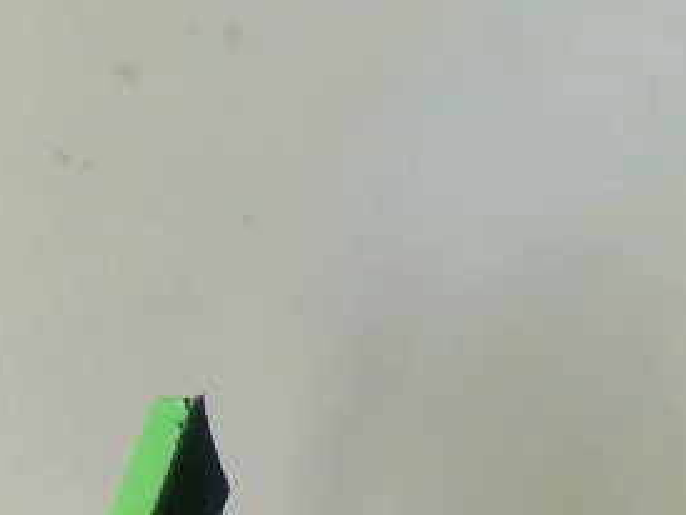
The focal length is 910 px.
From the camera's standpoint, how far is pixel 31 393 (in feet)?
1.349

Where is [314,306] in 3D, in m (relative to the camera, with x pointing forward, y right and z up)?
(0.378, -0.012, -0.020)

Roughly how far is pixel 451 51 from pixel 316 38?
57 millimetres

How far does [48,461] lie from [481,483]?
0.202 meters

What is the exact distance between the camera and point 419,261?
36.6cm

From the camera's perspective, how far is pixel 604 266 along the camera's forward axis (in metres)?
0.350

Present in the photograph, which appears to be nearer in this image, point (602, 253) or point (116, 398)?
point (602, 253)

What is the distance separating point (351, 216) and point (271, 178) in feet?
0.123

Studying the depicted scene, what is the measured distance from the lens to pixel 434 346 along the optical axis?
1.207 feet

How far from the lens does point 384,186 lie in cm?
36.7

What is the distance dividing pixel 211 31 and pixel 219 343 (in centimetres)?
13.3

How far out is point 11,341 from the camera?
411mm

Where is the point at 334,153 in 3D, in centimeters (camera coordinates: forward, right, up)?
(37.1, -0.4, 4.2)

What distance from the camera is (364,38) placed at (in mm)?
364

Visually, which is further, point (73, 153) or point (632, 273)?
point (73, 153)

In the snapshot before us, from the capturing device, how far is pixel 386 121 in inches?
14.36

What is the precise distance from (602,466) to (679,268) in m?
0.087

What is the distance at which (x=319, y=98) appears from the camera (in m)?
0.370

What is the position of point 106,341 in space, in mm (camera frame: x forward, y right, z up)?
(400, -107, -39)

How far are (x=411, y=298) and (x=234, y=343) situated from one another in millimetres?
79
